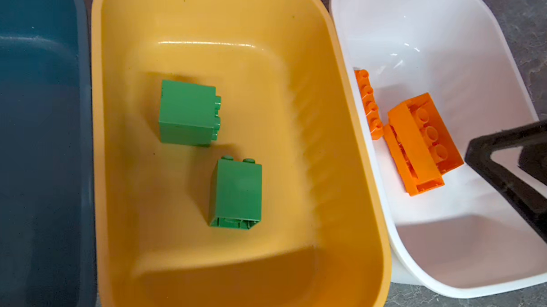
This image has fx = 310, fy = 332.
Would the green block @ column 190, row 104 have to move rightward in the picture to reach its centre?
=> yes
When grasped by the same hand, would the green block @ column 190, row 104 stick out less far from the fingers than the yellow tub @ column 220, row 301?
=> yes
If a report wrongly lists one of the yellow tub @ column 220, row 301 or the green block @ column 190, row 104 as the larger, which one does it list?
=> the green block
